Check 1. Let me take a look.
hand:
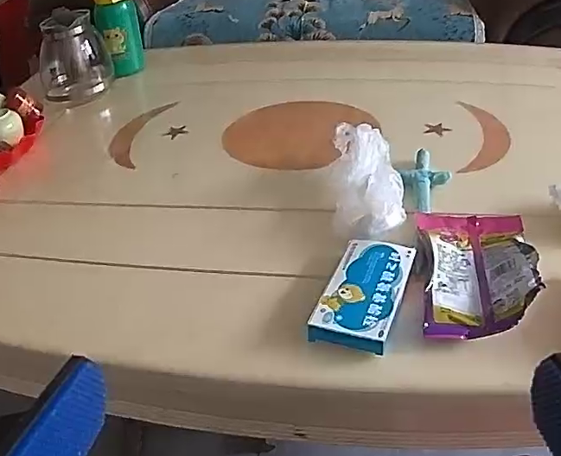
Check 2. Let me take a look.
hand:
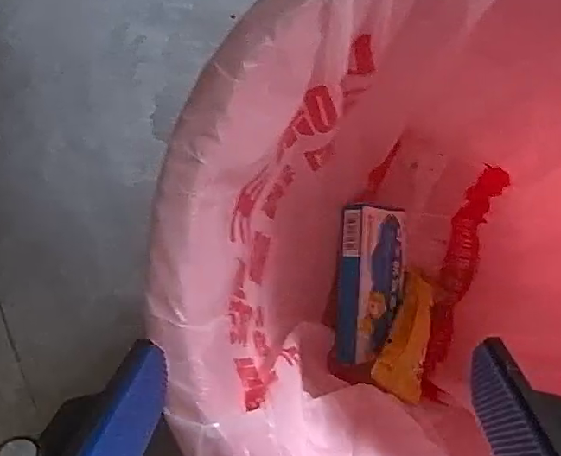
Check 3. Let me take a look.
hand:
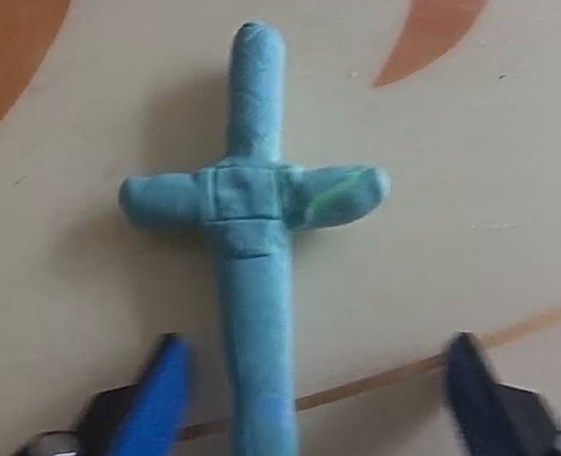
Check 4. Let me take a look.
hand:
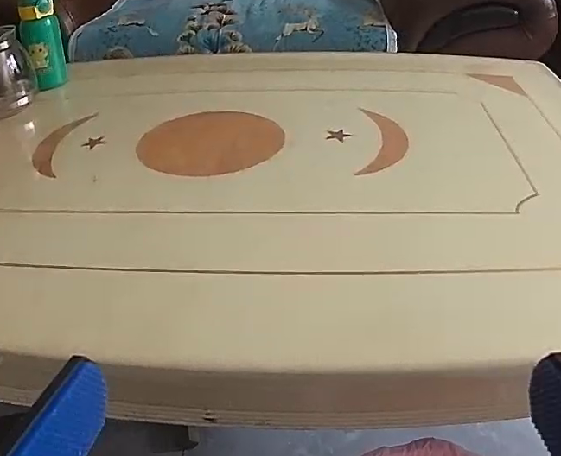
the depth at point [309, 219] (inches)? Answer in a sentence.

Point [309, 219] lies at roughly 23.4 inches from the camera.

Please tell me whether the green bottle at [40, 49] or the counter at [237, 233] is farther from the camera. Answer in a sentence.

Of the green bottle at [40, 49] and the counter at [237, 233], the one sitting further away is the green bottle.

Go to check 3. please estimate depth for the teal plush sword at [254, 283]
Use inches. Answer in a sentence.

In camera coordinates, the teal plush sword at [254, 283] has a depth of 4.8 inches.

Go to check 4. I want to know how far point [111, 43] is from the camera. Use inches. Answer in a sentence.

The estimated depth of point [111, 43] from the camera is 57.4 inches.

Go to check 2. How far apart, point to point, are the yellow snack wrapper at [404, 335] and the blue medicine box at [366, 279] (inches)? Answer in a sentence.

distance from the yellow snack wrapper at [404, 335] to the blue medicine box at [366, 279] is roughly 1.9 inches

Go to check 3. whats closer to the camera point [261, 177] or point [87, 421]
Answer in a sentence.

Between point [87, 421] and point [261, 177], the nearer to the camera turns out to be point [87, 421].

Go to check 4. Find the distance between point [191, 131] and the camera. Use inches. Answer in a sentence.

Along the camera's viewing axis, point [191, 131] is 30.7 inches out.

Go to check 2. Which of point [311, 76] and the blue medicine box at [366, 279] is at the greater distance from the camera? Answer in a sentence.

Given point [311, 76] and the blue medicine box at [366, 279], the farther one from the lens is the blue medicine box at [366, 279].

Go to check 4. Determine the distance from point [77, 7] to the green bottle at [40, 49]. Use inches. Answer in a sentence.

The distance from point [77, 7] to the green bottle at [40, 49] is 30.0 inches.

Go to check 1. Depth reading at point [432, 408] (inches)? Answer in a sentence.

Judging by eye, point [432, 408] is 15.1 inches from the camera.

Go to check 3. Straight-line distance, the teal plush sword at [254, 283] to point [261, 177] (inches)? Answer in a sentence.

The actual distance between the teal plush sword at [254, 283] and point [261, 177] is close to 1.0 inches.

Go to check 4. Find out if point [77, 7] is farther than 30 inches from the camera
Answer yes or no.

Yes

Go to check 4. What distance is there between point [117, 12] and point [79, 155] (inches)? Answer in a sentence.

As the crow flies, point [117, 12] to point [79, 155] is 41.7 inches.

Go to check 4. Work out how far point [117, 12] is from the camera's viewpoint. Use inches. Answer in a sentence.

Point [117, 12] has a depth from the camera of 62.4 inches.

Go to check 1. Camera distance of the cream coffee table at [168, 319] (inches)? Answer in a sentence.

In camera coordinates, the cream coffee table at [168, 319] has a depth of 18.2 inches.

